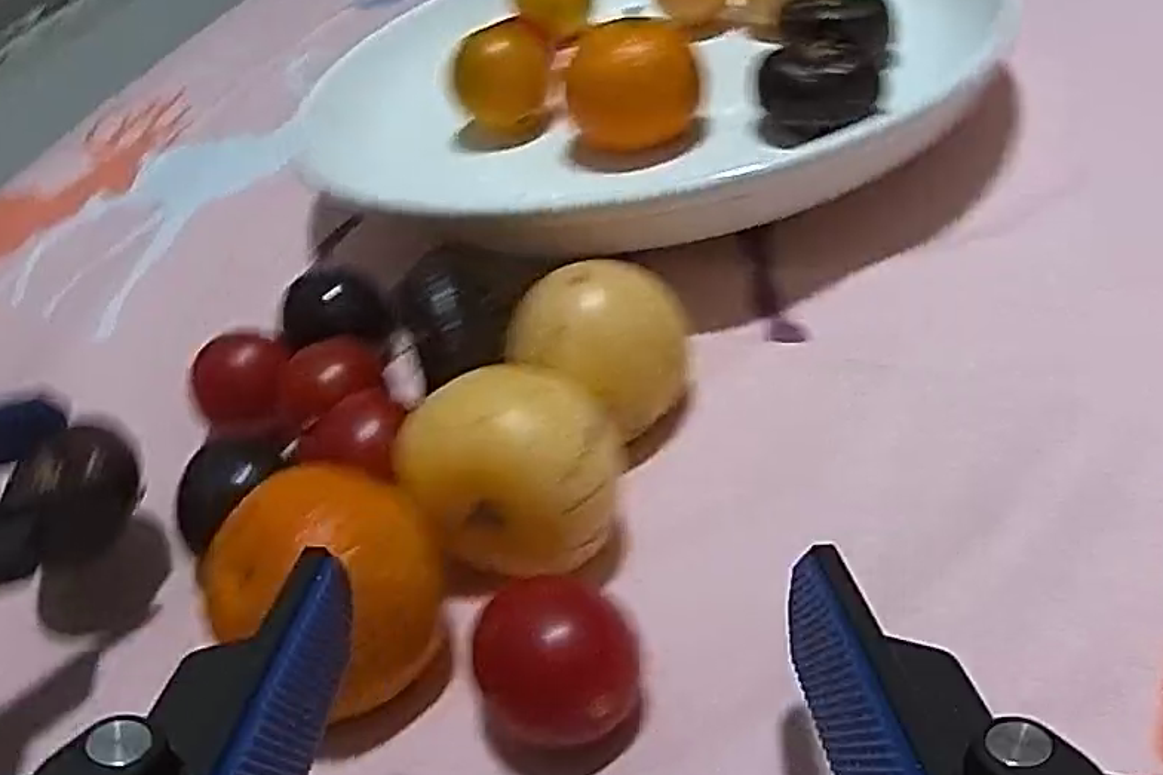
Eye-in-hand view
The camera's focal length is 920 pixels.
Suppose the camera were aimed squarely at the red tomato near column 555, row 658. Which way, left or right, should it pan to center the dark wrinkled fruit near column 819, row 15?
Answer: right
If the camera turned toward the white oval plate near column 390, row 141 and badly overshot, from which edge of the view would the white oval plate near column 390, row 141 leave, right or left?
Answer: right
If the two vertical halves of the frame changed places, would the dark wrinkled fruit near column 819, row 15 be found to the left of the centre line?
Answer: yes
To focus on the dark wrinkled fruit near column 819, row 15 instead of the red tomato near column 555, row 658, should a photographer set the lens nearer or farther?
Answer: farther
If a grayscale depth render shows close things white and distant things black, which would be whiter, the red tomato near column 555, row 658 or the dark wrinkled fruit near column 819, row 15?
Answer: the red tomato
